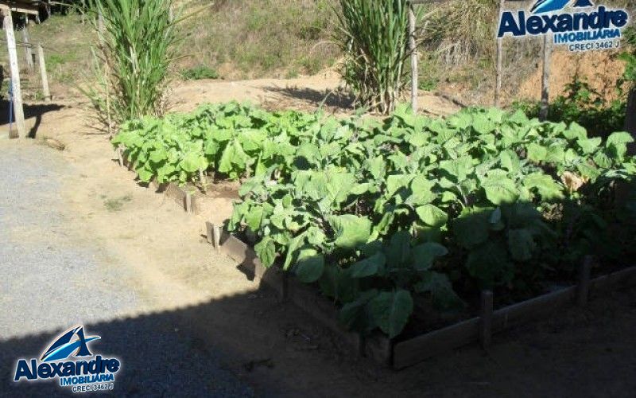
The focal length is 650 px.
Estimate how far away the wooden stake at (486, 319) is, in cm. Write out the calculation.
Edges: (487, 289), (485, 349)
Physical size ≈ 33.9 cm
Size in the image = √((487 - 485)² + (349 - 289)²) = 60 px
Depth = focal length · physical size / size in the image = 650 · 33.9 / 60 = 367.2 cm
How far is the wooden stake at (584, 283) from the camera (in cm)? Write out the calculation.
Edges: (587, 254), (579, 305)
Physical size ≈ 32.8 cm
Size in the image = √((587 - 579)² + (305 - 254)²) = 52 px
Depth = focal length · physical size / size in the image = 650 · 32.8 / 52 = 410.0 cm
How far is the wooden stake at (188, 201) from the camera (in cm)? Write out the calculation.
Edges: (187, 192), (188, 212)
Physical size ≈ 20.3 cm
Size in the image = √((188 - 187)² + (212 - 192)²) = 20 px
Depth = focal length · physical size / size in the image = 650 · 20.3 / 20 = 659.8 cm
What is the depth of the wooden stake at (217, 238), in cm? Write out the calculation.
Edges: (216, 224), (216, 250)
Physical size ≈ 21.4 cm
Size in the image = 250 - 224 = 26 px
Depth = focal length · physical size / size in the image = 650 · 21.4 / 26 = 535.0 cm
